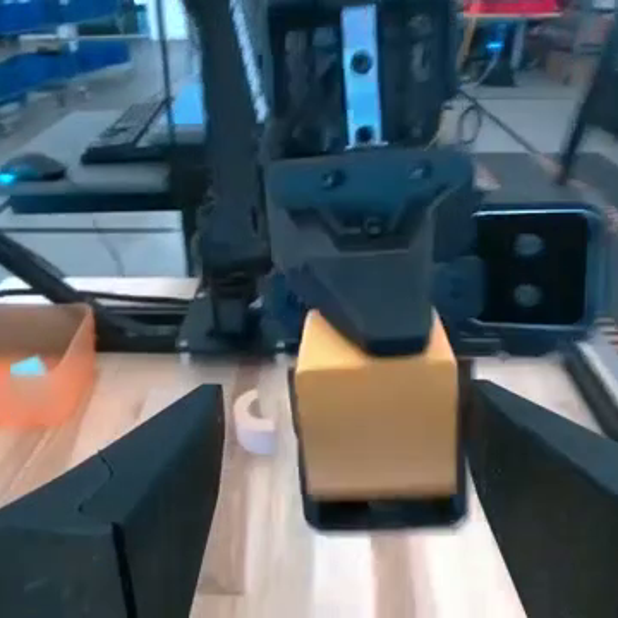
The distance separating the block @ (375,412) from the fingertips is 6 mm.
